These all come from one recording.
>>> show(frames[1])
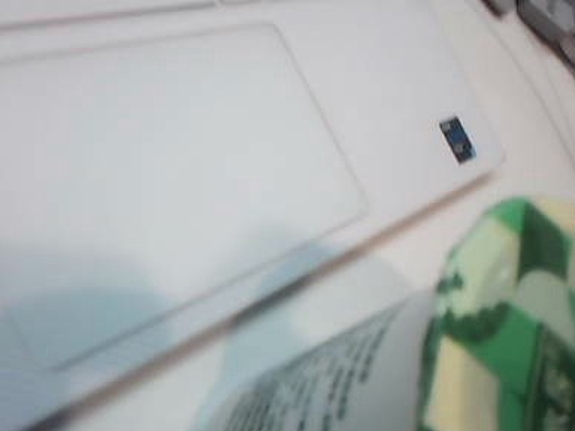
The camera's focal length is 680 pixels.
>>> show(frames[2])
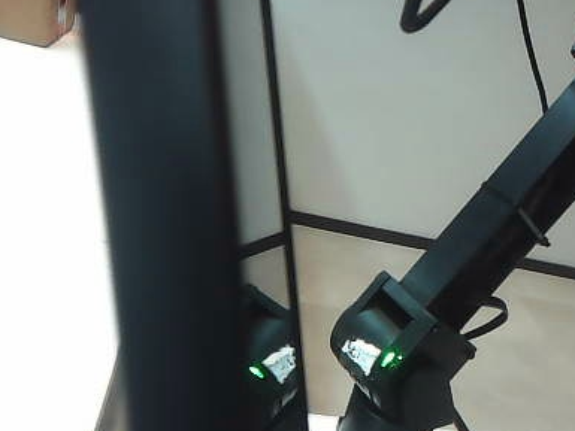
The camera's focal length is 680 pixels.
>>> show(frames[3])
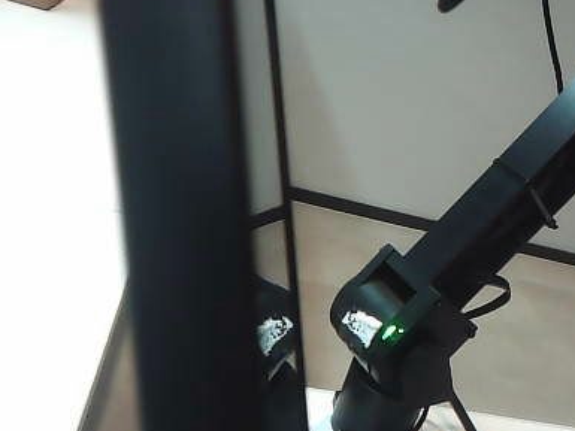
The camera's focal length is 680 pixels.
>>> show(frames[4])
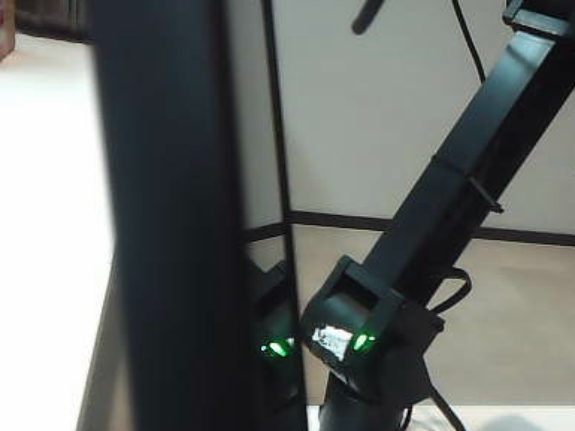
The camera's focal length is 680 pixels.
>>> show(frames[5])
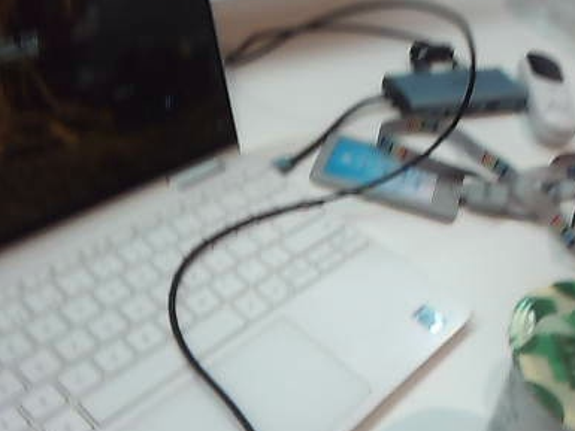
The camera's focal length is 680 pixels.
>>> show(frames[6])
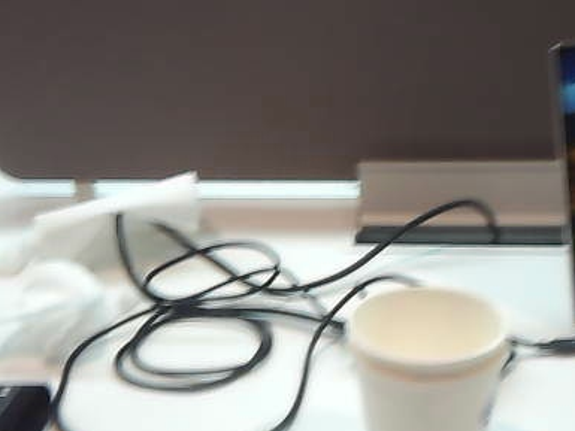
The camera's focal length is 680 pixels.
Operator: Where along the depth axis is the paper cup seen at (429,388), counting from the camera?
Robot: 0.275 meters
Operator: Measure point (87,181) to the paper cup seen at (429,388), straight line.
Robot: 0.598 meters
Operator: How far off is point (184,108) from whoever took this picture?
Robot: 0.739 meters
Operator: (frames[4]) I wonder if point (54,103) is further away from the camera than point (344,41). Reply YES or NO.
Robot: NO
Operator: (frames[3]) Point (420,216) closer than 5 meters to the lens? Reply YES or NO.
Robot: YES
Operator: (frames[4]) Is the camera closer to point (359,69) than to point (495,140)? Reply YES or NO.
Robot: NO
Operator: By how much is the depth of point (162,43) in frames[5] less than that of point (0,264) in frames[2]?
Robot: 0.166 meters
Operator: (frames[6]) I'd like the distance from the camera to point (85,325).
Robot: 0.498 meters
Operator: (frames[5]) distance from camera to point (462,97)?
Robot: 0.573 meters
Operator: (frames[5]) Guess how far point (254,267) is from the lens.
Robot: 0.405 meters
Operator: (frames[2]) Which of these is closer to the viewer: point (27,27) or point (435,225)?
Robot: Point (27,27)
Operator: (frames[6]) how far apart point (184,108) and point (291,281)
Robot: 0.283 meters
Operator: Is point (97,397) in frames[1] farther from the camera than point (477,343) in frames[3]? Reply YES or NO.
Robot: NO
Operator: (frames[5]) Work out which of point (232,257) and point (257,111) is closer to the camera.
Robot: Point (232,257)
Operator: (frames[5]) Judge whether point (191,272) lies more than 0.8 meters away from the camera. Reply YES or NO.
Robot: NO
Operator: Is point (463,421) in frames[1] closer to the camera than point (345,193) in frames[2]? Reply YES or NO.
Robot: YES
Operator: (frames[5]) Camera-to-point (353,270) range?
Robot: 0.413 meters
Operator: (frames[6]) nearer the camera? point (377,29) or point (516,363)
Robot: Point (516,363)
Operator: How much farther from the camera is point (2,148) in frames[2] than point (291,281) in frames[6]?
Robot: 0.263 meters
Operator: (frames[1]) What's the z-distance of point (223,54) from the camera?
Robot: 0.199 meters
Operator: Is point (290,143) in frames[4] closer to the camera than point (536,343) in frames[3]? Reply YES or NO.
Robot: NO
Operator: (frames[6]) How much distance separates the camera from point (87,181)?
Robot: 0.790 meters
